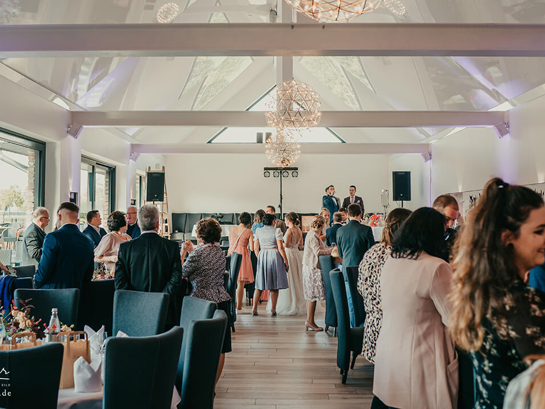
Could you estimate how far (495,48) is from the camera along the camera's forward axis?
499cm

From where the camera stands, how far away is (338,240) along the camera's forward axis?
19.7 feet

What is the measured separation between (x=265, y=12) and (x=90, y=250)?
20.3ft

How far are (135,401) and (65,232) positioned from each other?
255 centimetres

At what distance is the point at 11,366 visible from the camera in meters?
1.87

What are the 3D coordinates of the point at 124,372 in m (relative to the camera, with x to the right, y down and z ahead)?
(-0.62, 0.70, 2.03)

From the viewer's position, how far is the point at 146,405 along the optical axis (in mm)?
2087

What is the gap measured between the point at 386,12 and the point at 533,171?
3.60m

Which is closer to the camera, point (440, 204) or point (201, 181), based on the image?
point (440, 204)

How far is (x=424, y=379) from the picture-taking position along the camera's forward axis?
7.54 feet

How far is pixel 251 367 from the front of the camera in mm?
5060

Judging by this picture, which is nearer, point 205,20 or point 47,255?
point 47,255

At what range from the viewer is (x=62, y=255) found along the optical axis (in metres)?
4.16

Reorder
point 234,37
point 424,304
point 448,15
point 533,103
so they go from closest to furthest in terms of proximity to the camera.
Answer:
point 424,304, point 234,37, point 448,15, point 533,103

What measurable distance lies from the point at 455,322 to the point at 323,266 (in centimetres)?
424

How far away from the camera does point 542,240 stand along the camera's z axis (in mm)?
1481

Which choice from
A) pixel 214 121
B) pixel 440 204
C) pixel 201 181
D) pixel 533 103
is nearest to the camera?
pixel 440 204

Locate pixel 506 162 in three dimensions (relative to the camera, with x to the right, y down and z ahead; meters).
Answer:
(4.19, -0.76, 8.82)

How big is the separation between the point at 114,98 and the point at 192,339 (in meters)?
7.78

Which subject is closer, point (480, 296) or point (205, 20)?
point (480, 296)

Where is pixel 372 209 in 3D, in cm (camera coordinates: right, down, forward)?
(366, 20, 1789)

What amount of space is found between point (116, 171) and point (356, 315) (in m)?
9.38

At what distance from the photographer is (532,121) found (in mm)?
7772
